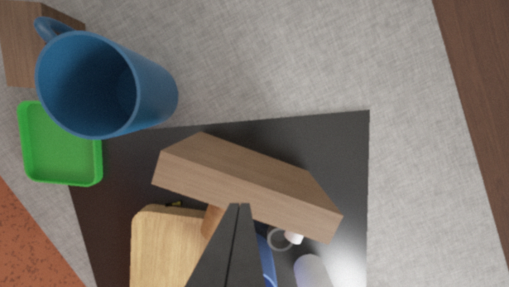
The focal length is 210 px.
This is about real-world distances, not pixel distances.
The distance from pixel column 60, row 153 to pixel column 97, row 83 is 0.116 meters.
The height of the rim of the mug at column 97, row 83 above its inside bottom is 0.088 meters.
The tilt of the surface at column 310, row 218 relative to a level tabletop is 0°.
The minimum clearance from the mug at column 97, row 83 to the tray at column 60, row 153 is 0.027 meters.
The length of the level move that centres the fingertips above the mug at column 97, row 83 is 0.142 meters.
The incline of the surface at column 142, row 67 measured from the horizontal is 88°.
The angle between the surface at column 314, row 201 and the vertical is 0°.
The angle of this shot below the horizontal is 80°.
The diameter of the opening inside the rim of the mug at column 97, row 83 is 0.075 meters.
